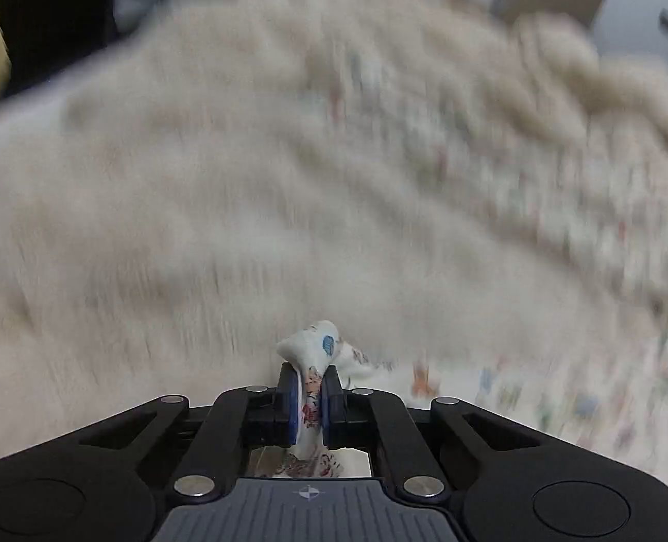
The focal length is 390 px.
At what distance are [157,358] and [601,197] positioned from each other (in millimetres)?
472

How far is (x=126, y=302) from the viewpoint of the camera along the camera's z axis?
0.573ft

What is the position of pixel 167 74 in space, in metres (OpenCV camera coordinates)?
(-0.152, -0.184, 0.298)

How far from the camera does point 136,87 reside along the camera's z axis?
0.273 meters

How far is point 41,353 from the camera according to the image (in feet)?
0.497

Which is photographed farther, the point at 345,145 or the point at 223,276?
the point at 345,145

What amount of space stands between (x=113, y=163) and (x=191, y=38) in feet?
0.740

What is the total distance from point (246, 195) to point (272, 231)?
32 millimetres

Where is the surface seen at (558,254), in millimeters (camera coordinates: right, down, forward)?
(205, -16, 307)

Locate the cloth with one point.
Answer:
(554, 396)

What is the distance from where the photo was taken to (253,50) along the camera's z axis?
36.0 centimetres

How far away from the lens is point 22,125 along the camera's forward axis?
0.757 ft

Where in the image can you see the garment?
[317, 345]

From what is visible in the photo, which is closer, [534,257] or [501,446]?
[501,446]

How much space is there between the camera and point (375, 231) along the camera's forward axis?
9.77 inches

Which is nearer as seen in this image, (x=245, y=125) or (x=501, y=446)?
(x=501, y=446)

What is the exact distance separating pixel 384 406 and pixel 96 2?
57.38 inches

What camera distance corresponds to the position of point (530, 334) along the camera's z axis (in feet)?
0.773

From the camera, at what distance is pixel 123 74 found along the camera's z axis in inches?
11.23
